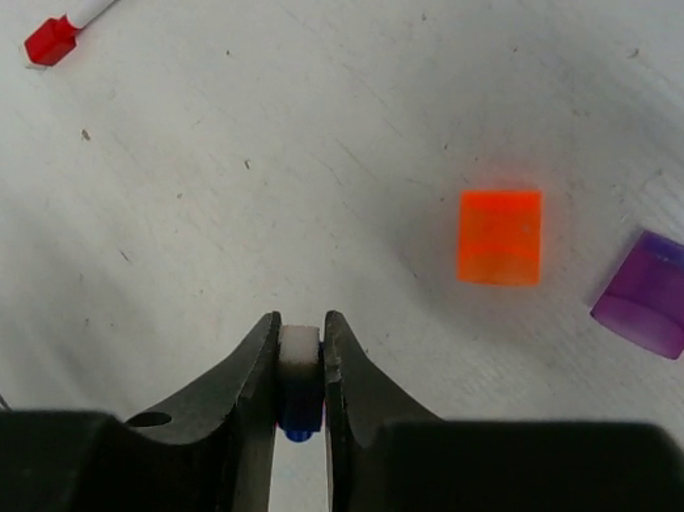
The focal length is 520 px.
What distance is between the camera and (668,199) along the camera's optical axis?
0.16 m

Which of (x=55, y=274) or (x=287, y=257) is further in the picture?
(x=55, y=274)

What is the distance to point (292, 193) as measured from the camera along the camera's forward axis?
0.22 m

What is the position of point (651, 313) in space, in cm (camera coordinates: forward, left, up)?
(15.1, -9.0, -1.7)

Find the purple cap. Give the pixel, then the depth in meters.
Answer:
(663,293), 0.149 meters

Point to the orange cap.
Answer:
[501,237]

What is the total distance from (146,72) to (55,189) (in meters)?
0.10

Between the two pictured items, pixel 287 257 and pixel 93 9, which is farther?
pixel 93 9

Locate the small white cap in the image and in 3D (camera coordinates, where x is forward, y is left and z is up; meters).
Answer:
(300, 346), at (0.132, 0.011, -0.023)

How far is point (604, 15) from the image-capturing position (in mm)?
157

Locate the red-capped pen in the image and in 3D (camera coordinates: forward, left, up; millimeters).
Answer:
(102,1), at (241, 114, 121)

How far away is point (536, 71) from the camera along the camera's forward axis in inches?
6.60

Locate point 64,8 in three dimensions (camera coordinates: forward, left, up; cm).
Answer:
(25.9, 14.2, 12.7)

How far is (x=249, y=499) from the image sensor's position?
8.0cm

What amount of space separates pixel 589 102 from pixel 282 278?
13.4cm

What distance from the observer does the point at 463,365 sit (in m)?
0.19

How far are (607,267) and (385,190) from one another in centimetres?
8.0

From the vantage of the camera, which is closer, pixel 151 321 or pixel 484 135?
pixel 484 135

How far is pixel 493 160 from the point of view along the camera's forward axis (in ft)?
0.58

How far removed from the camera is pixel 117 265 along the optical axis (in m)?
0.27

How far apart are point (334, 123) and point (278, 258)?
0.205 feet
